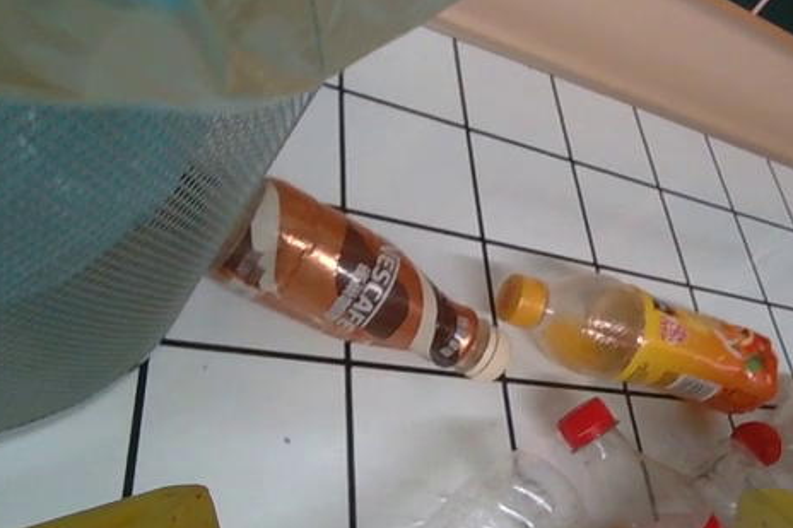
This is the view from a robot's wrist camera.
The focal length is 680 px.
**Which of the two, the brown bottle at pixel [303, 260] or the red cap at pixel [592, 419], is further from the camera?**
red cap

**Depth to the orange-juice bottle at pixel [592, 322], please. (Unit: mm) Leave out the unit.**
401

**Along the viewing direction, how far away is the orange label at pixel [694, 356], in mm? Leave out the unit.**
424

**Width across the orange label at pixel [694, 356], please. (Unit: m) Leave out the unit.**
0.055

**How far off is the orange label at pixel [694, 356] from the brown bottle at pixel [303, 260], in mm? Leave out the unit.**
252

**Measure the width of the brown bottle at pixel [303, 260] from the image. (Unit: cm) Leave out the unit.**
5.1

